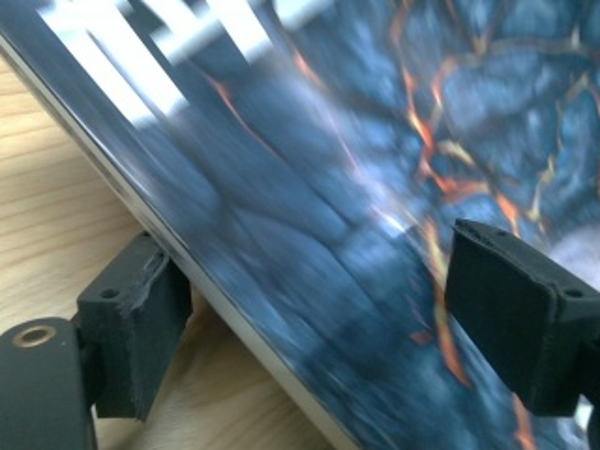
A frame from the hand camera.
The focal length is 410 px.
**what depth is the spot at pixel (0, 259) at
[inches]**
4.1in

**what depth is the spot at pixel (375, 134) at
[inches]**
3.7in

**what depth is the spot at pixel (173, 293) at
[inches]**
3.2in

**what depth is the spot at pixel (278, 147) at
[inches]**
3.2in

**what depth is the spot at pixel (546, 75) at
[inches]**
4.4in

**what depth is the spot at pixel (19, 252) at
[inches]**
4.2in

